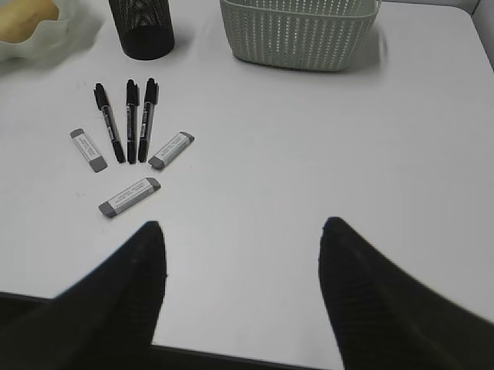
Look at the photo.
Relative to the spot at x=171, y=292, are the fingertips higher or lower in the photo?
Higher.
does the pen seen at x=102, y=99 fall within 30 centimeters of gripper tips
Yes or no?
No.
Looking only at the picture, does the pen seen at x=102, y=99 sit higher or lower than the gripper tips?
Higher.
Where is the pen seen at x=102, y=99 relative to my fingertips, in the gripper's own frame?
Left 16.7 centimeters, down 4.0 centimeters, forward 36.4 centimeters.
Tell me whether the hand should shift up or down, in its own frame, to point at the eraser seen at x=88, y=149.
Down.
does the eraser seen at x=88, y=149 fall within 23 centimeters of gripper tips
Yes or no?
No.
